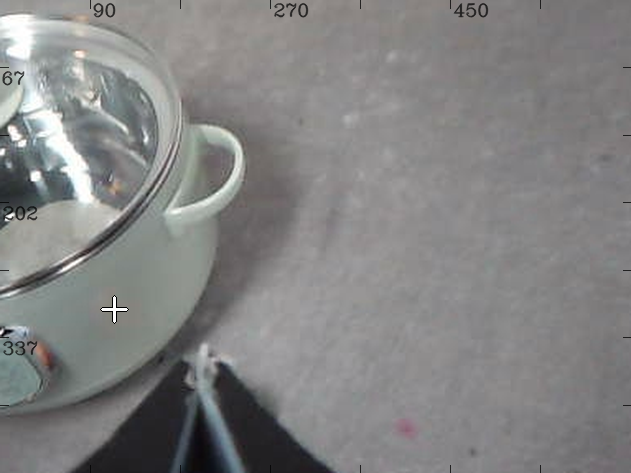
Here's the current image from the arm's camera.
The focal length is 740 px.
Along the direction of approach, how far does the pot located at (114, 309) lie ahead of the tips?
248 mm

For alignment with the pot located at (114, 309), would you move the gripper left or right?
left

